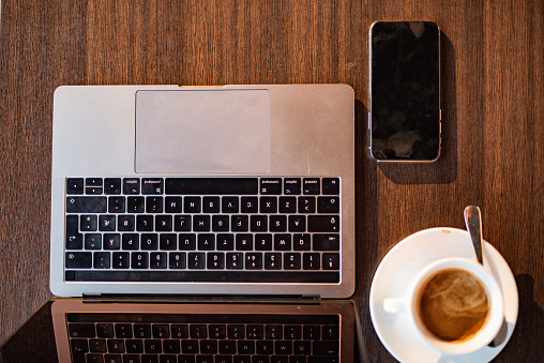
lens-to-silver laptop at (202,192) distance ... 52.9 cm.
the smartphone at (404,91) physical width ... 7.1 cm.
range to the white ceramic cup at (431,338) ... 49.1 cm.
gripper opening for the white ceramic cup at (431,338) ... 8.9 cm.
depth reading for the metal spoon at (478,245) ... 50.8 cm.
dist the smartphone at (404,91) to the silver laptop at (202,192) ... 22.7 cm.
